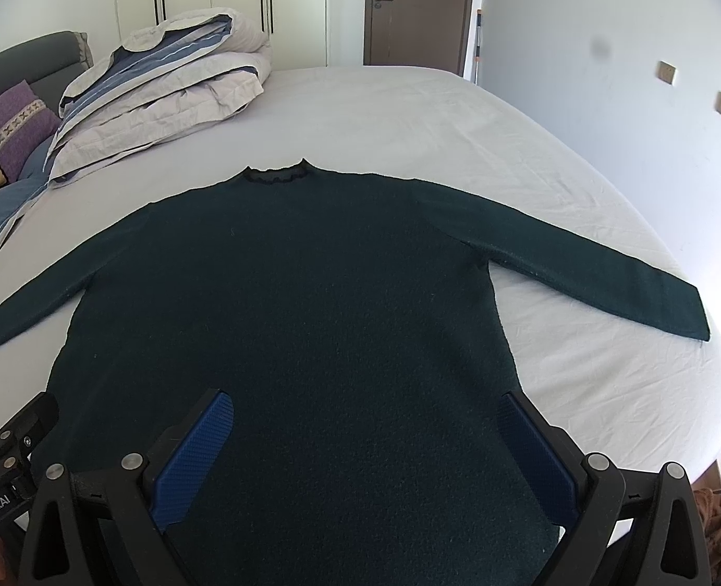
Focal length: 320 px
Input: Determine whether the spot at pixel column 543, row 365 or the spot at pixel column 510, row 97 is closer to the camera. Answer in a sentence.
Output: In the comparison between the spot at pixel column 543, row 365 and the spot at pixel column 510, row 97, the closer to the camera is the spot at pixel column 543, row 365.
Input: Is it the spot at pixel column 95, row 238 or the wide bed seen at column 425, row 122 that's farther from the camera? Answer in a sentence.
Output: Seen from the camera, of the spot at pixel column 95, row 238 and the wide bed seen at column 425, row 122 the further one is the wide bed seen at column 425, row 122.
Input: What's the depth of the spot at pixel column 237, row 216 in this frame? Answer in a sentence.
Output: The spot at pixel column 237, row 216 has a depth from the camera of 396 mm.
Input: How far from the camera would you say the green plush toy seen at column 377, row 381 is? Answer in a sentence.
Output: I don't see a green plush toy.
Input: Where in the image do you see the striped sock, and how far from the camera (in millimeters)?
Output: I can't answer that: there isn't a striped sock in the photo.
